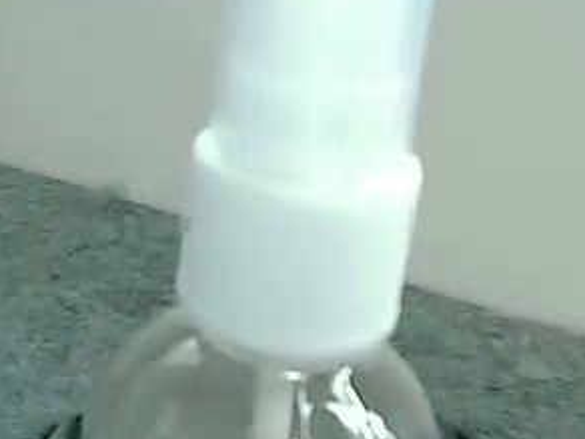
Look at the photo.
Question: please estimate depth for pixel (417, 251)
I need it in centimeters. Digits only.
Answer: 31.8

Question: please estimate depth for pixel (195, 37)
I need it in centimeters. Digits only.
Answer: 31.6

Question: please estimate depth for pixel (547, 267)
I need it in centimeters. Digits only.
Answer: 30.5

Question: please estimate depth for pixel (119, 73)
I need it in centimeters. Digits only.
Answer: 33.1

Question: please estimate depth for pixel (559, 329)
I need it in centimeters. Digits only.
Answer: 30.6

